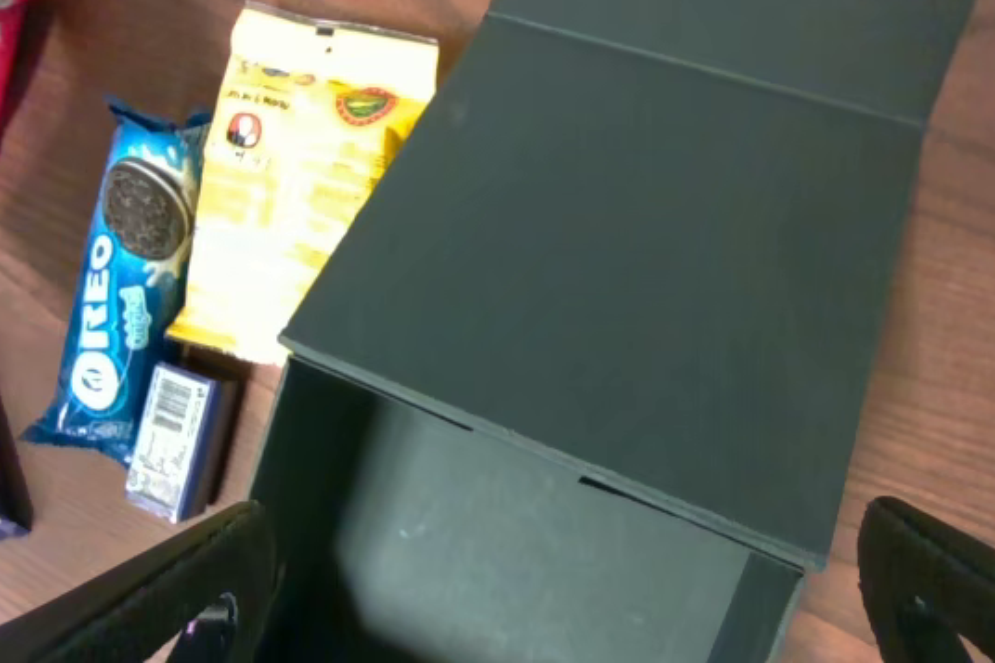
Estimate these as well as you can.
I'm curious how long the small box at [188, 400] is.
(A) 0.150 m (B) 0.037 m (C) 0.075 m (D) 0.301 m
(C) 0.075 m
how far the small box at [188, 400] from the yellow foil snack packet at [329, 80]
(A) 0.379 m (B) 1.794 m (C) 0.824 m (D) 0.174 m
(D) 0.174 m
How wide does the small box at [188, 400] measure?
(A) 0.043 m (B) 0.024 m
(A) 0.043 m
